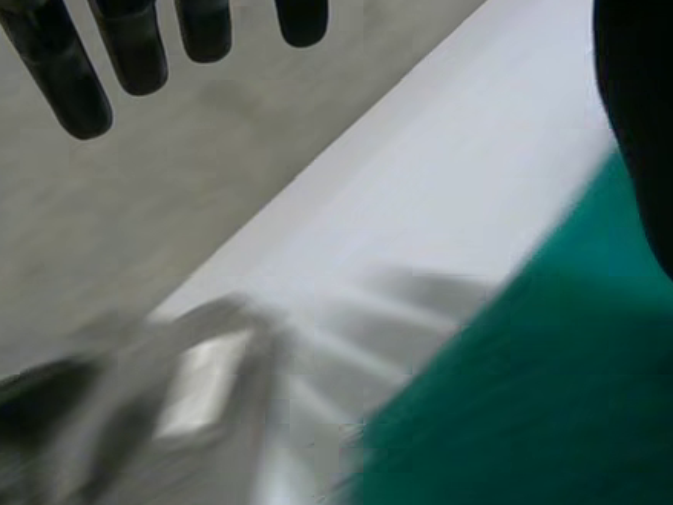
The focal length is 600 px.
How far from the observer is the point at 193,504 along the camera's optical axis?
189 mm

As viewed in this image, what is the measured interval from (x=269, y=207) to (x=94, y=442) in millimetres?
391

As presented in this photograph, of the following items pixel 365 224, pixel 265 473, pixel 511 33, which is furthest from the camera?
pixel 511 33

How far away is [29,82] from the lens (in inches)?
20.14

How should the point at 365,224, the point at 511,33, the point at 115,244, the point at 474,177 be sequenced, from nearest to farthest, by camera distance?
the point at 474,177
the point at 365,224
the point at 511,33
the point at 115,244

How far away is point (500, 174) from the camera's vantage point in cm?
27.4

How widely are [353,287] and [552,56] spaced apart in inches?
7.52

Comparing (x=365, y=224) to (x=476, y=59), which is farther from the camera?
(x=476, y=59)

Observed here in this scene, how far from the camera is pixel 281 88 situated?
1.967ft

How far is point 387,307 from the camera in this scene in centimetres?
24.6

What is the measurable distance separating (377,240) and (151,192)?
1.045 ft

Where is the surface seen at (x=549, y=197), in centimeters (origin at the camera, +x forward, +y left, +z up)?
(23.0, -8.0, 2.1)

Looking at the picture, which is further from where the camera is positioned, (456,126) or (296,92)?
(296,92)

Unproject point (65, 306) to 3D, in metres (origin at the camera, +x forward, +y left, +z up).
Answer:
(0.537, 0.247, -0.049)

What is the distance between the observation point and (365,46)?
63.2 centimetres

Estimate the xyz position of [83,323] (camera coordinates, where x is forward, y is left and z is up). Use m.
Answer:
(0.544, 0.233, -0.065)

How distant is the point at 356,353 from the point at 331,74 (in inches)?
17.53

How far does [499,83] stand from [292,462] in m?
0.279

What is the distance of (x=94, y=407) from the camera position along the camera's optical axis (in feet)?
0.682

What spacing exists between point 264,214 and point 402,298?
34.1 cm

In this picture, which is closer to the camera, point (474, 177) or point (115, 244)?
point (474, 177)

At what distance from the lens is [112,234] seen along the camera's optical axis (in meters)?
0.548

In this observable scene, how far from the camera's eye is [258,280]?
39.8 centimetres
